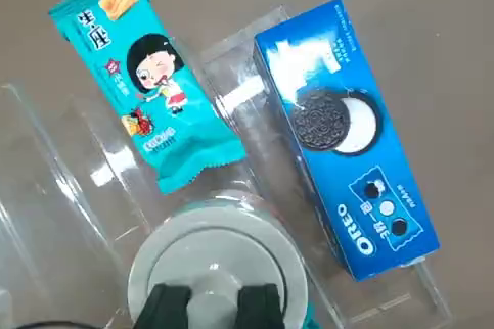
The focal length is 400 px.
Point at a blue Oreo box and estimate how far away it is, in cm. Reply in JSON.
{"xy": [372, 212], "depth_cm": 25.6}
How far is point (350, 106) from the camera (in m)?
0.25
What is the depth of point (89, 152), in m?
0.34
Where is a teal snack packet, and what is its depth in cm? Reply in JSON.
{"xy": [108, 21], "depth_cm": 21.1}
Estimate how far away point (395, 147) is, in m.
0.25
